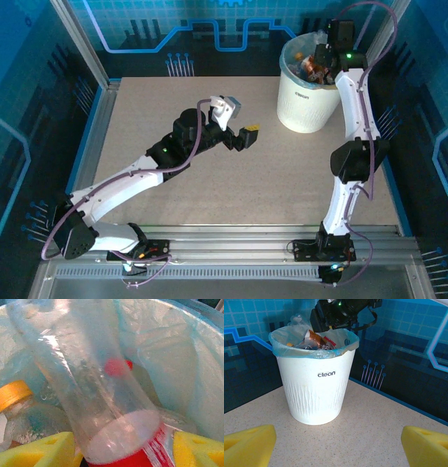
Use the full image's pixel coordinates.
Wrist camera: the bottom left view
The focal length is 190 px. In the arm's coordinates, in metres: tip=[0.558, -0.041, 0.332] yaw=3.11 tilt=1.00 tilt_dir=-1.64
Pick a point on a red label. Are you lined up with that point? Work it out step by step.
Red label: at (134, 466)
Spot straight below the gripper: (120, 451)
Gap right in the picture ≈ 0.009 m
Gap up in the picture ≈ -0.009 m
Picture right, in the arm's axes = (cos(yaw), sin(yaw)) = (cos(3.11), sin(3.11)) = (-1.000, 0.032)
Picture up, in the arm's axes = (-sin(yaw), cos(yaw)) = (-0.032, -1.000)
Move = gap right × picture right + gap up × picture up = 0.009 × (-1.000, 0.032) + (-0.009) × (-0.032, -1.000) = (-0.009, 0.009) m
Target = tip + move = (0.558, -0.041) + (-0.009, 0.009) = (0.549, -0.032) m
Length of the move = √((-0.009)² + 0.009²) = 0.013 m
Lined up (within 0.02 m)? 0.013 < 0.02, so yes
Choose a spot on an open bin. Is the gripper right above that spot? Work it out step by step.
Open bin: at (208, 373)
Spot straight below the gripper: (120, 451)
Gap right in the picture ≈ 0.078 m
Gap up in the picture ≈ 0.064 m
Picture right, in the arm's axes = (cos(yaw), sin(yaw)) = (cos(3.11), sin(3.11)) = (-1.000, 0.032)
Picture up, in the arm's axes = (-sin(yaw), cos(yaw)) = (-0.032, -1.000)
Move = gap right × picture right + gap up × picture up = 0.078 × (-1.000, 0.032) + 0.064 × (-0.032, -1.000) = (-0.080, -0.062) m
Target = tip + move = (0.558, -0.041) + (-0.080, -0.062) = (0.478, -0.103) m
Length of the move = √((-0.080)² + (-0.062)²) = 0.101 m
Lined up (within 0.02 m)? 0.101 ≥ 0.02, so no
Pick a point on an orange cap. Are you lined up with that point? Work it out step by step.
Orange cap: at (11, 392)
Spot straight below the gripper: (120, 451)
Gap right in the picture ≈ -0.081 m
Gap up in the picture ≈ 0.041 m
Picture right, in the arm's axes = (cos(yaw), sin(yaw)) = (cos(3.11), sin(3.11)) = (-1.000, 0.032)
Picture up, in the arm's axes = (-sin(yaw), cos(yaw)) = (-0.032, -1.000)
Move = gap right × picture right + gap up × picture up = -0.081 × (-1.000, 0.032) + 0.041 × (-0.032, -1.000) = (0.080, -0.044) m
Target = tip + move = (0.558, -0.041) + (0.080, -0.044) = (0.638, -0.085) m
Length of the move = √(0.080² + (-0.044)²) = 0.091 m
Lined up (within 0.02 m)? 0.091 ≥ 0.02, so no
